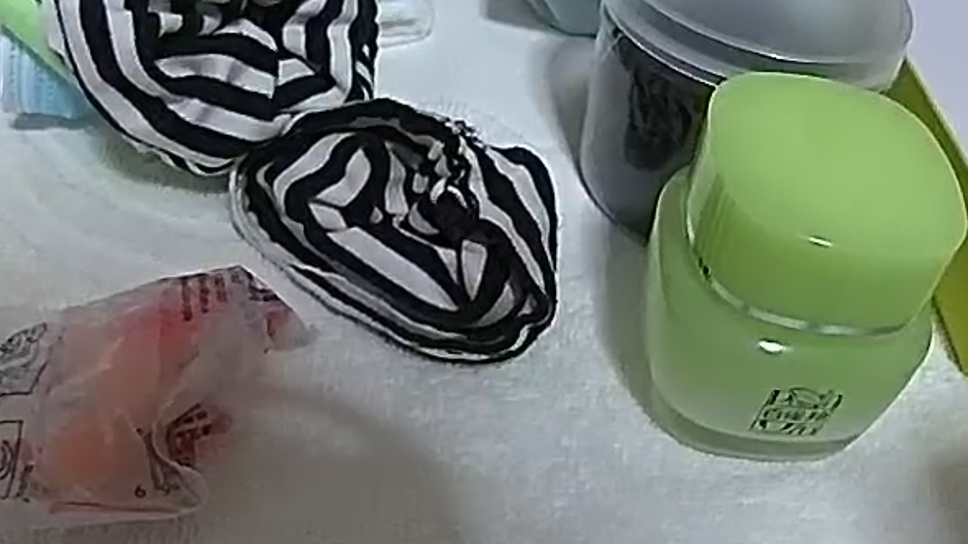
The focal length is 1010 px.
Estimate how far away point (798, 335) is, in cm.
15.9
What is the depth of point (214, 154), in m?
0.208
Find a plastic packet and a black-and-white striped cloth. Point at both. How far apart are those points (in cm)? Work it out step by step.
Plastic packet: pixel (112, 398), depth ≈ 15.4 cm
Black-and-white striped cloth: pixel (422, 228), depth ≈ 19.4 cm
Gap in the image plane ≈ 5.7 cm
Depth gap = 19.4 − 15.4 = 4.0 cm
Distance = √(gap in the image plane² + depth gap²) = √(5.7² + 4.0²) = 7.0 cm
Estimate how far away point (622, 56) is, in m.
0.210
